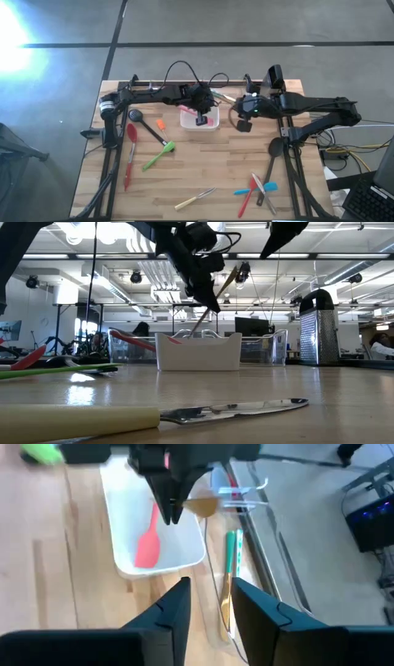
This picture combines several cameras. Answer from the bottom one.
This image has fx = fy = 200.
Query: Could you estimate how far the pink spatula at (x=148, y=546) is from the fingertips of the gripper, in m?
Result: 0.263 m
